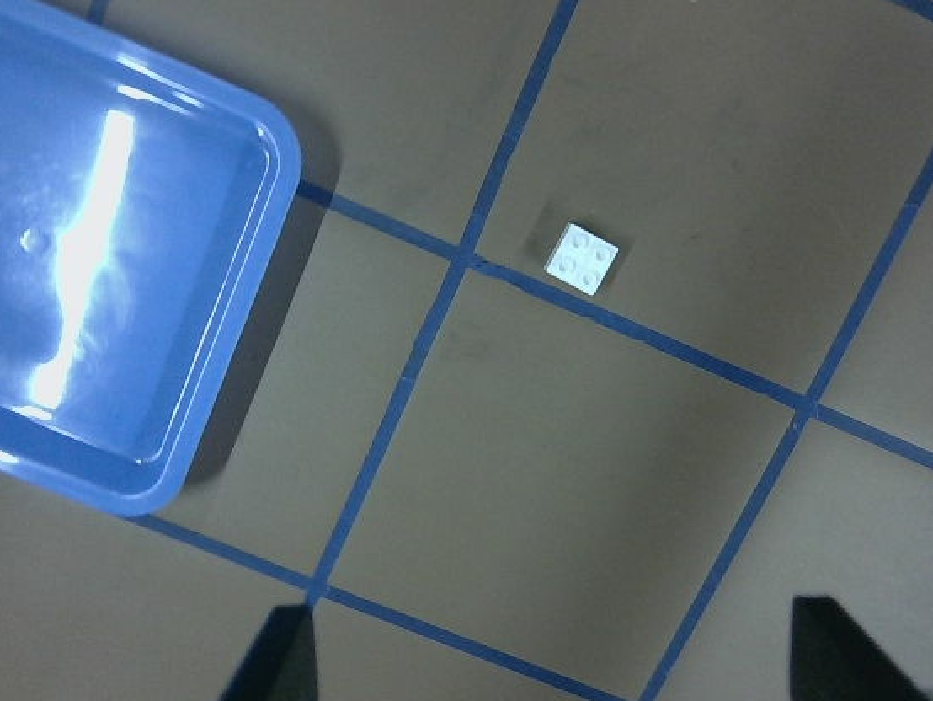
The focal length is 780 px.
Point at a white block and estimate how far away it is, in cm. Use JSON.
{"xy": [581, 256], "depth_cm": 45.5}
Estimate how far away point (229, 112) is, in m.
0.427
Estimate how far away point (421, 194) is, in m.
0.465
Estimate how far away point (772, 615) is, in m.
0.521
